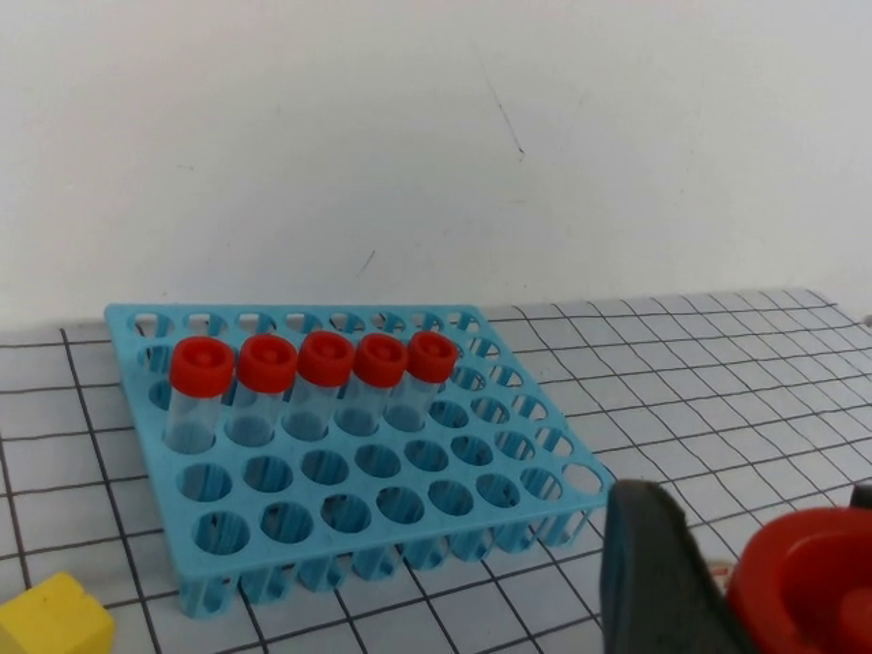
Edge to edge, how wide is the red cap at (200,368)?
Answer: 2.8 cm
Give the depth of the red cap at (200,368) relative to the camera.
Answer: 40.5 cm
Not the pixel distance, the real one: how far is the red cap at (200,368) from the yellow block at (52,619)?
Answer: 12.6 cm
